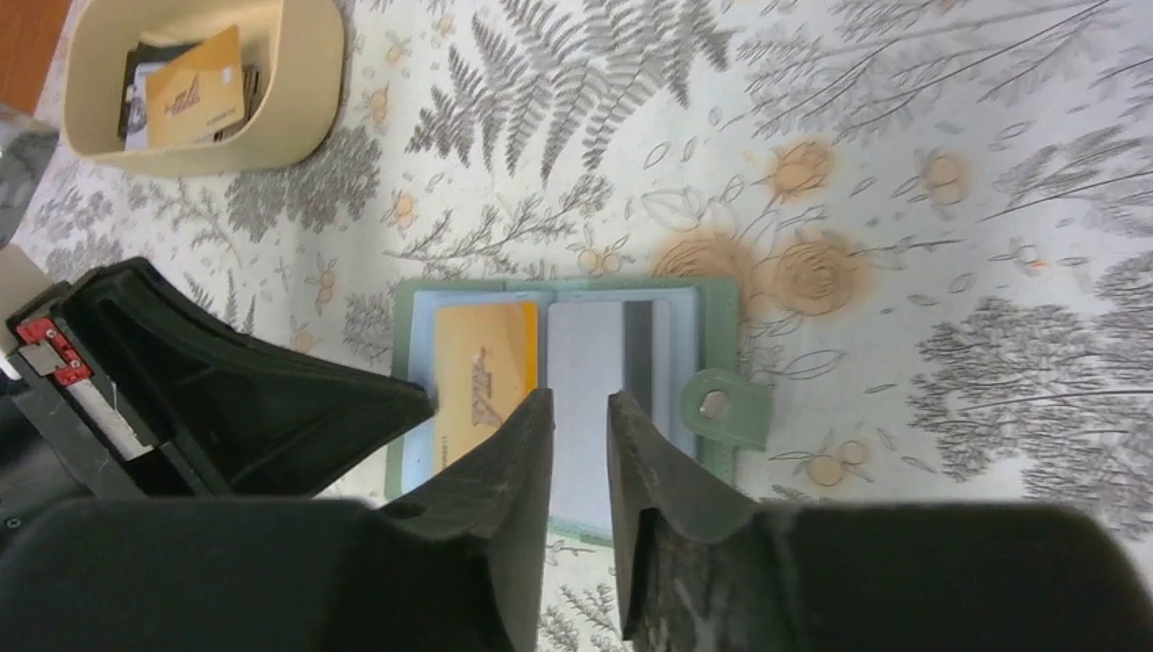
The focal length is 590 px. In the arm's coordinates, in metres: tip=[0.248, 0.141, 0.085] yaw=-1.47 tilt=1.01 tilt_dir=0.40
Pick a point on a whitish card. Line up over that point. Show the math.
Whitish card: at (592, 387)
Spot straight below the gripper: (677, 394)
Offset right in the image ≈ -0.029 m
Offset up in the image ≈ 0.002 m
Image right, in the arm's axes = (cos(yaw), sin(yaw)) = (cos(-1.47), sin(-1.47)) = (0.101, -0.995)
Image up, in the arm's axes = (-sin(yaw), cos(yaw)) = (0.995, 0.101)
Move = offset right × image right + offset up × image up = -0.029 × (0.101, -0.995) + 0.002 × (0.995, 0.101) = (-0.001, 0.029) m
Goal = tip + move = (0.248, 0.141) + (-0.001, 0.029) = (0.247, 0.170) m
Length of the move = √((-0.001)² + 0.029²) = 0.029 m
Already lined up (within 0.02 m)? 0.029 ≥ 0.02, so no
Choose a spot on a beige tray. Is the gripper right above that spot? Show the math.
Beige tray: at (310, 82)
Spot straight below the gripper: (677, 394)
Offset right in the image ≈ -0.175 m
Offset up in the image ≈ 0.152 m
Image right, in the arm's axes = (cos(yaw), sin(yaw)) = (cos(-1.47), sin(-1.47)) = (0.101, -0.995)
Image up, in the arm's axes = (-sin(yaw), cos(yaw)) = (0.995, 0.101)
Move = offset right × image right + offset up × image up = -0.175 × (0.101, -0.995) + 0.152 × (0.995, 0.101) = (0.134, 0.189) m
Goal = tip + move = (0.248, 0.141) + (0.134, 0.189) = (0.382, 0.330) m
Length of the move = √(0.134² + 0.189²) = 0.232 m
Lined up (within 0.02 m)? 0.232 ≥ 0.02, so no
